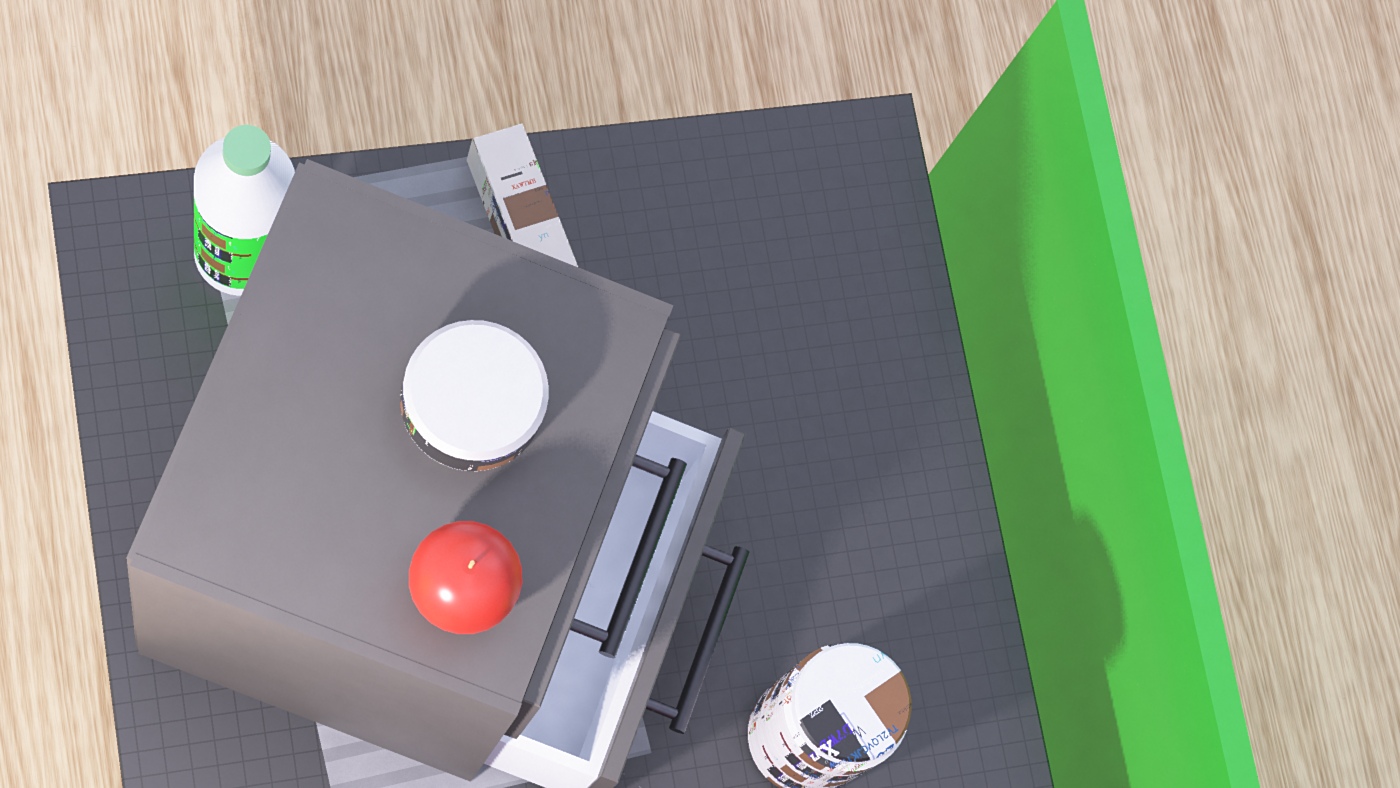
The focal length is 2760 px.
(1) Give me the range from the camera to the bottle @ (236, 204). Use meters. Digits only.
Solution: 1.78
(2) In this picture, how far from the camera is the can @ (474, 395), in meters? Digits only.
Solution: 1.61
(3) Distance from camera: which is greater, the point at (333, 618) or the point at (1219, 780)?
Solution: point at (1219, 780)
